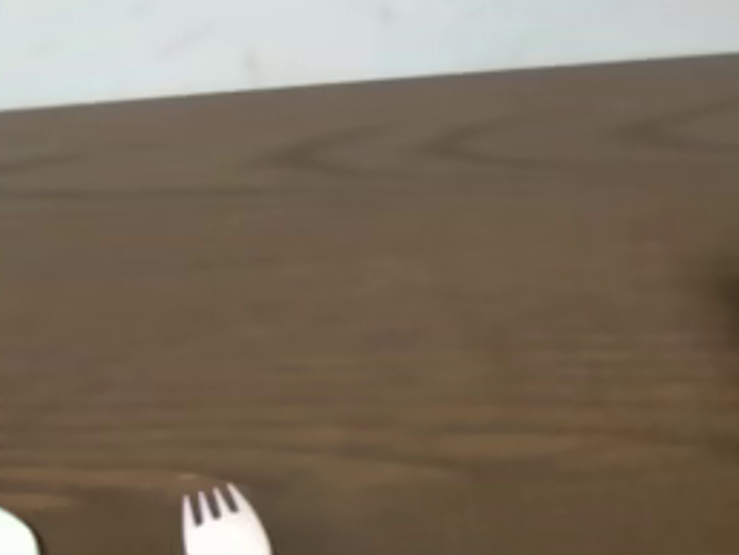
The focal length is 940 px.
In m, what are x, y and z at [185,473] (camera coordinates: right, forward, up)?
(-0.065, 0.332, -0.070)

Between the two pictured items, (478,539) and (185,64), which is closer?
(478,539)

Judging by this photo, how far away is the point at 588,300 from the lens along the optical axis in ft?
1.313

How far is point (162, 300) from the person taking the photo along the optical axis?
421mm

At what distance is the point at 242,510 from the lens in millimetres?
312

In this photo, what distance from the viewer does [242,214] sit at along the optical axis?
1.565ft

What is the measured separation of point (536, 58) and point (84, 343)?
35.5 cm

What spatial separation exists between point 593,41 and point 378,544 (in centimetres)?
41.3

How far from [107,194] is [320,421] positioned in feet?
0.731

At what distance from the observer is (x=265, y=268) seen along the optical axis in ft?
1.428

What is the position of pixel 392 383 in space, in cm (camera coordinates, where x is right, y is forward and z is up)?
(0.9, 36.4, -4.2)

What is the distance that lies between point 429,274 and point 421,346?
5.1 cm

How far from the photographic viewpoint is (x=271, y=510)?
0.315 meters

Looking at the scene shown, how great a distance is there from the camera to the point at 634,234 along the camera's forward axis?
0.439 meters

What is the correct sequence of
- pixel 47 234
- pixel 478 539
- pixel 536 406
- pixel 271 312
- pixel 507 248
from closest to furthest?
pixel 478 539, pixel 536 406, pixel 271 312, pixel 507 248, pixel 47 234

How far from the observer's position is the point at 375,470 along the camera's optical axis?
327mm

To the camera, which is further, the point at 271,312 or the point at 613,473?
the point at 271,312

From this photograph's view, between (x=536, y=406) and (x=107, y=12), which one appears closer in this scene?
(x=536, y=406)

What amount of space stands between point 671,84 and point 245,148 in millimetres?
262

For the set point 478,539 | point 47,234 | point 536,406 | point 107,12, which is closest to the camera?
point 478,539

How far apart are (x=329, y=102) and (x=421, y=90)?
58 millimetres

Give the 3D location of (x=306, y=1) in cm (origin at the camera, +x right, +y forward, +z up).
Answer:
(-3.9, 57.8, 17.0)

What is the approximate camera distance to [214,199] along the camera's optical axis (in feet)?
1.618
